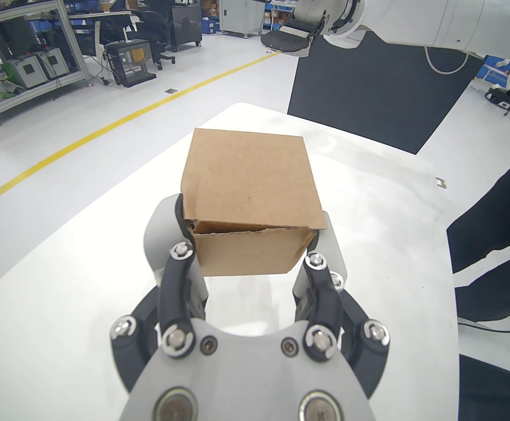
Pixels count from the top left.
| the carton @ (250, 187) span across | 7.7 cm |
| the carton @ (250, 187) camera depth | 11.1 cm |
